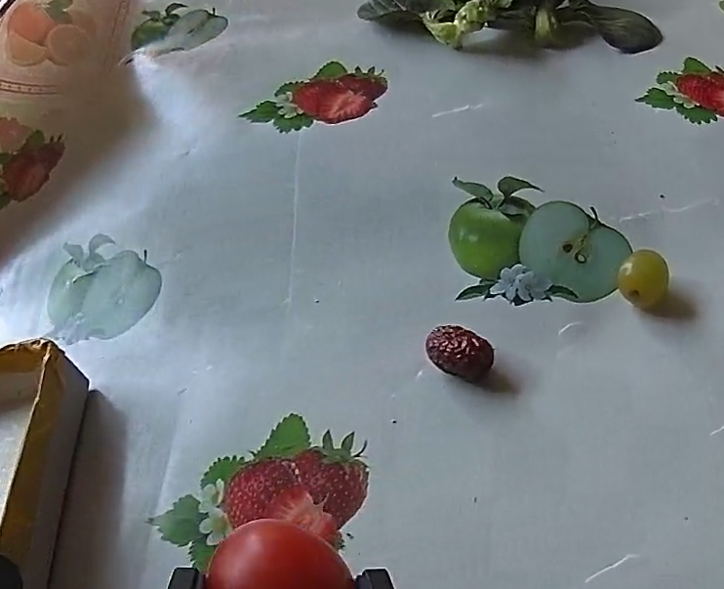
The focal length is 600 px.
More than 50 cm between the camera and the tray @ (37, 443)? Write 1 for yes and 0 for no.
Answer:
0
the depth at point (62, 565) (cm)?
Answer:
It's roughly 22.6 cm from the lens.
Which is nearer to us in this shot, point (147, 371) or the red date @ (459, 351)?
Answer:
The red date @ (459, 351), I think.
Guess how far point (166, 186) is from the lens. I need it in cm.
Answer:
Its depth is about 37.0 cm.
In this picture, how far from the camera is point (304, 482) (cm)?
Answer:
Point (304, 482) sits about 23.3 cm away.
